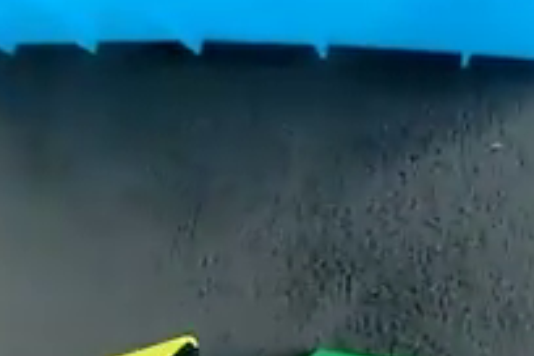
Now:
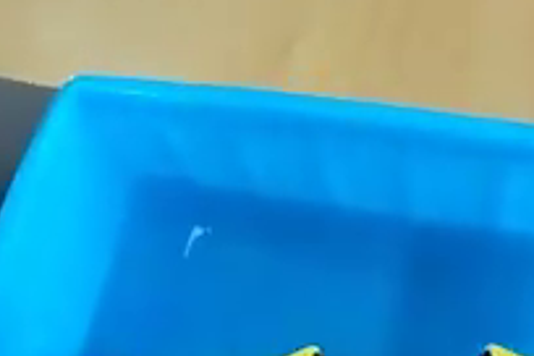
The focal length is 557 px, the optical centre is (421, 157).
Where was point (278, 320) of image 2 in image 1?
out of view
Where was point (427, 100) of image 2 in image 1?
out of view
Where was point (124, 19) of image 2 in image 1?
out of view
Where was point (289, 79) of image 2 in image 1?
out of view
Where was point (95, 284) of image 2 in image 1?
out of view
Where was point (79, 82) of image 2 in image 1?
out of view
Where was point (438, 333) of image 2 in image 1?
out of view
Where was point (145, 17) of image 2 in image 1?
out of view
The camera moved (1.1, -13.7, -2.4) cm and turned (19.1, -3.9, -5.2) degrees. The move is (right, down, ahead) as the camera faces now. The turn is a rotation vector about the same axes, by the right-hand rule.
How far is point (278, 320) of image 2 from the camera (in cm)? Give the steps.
In image 1: out of view, so can't triangulate
Estimated depth ≈ 21.6 cm
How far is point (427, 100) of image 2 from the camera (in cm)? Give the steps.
In image 1: out of view, so can't triangulate
Estimated depth ≈ 114.5 cm
